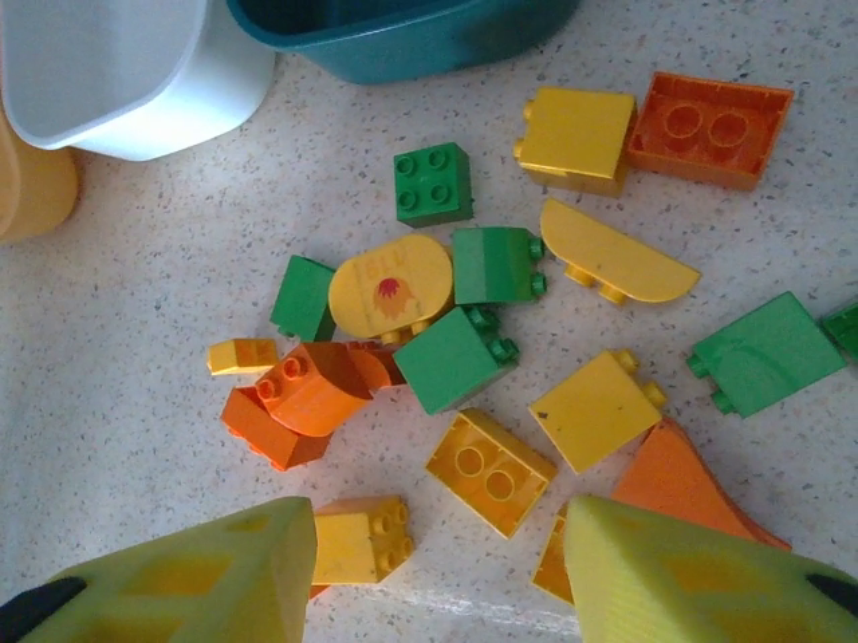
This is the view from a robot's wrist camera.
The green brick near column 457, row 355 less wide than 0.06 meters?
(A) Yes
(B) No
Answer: A
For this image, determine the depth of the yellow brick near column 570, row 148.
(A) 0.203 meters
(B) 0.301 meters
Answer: A
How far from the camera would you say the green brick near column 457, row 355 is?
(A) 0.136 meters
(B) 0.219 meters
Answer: B
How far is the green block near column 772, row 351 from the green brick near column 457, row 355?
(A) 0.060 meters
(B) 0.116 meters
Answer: B
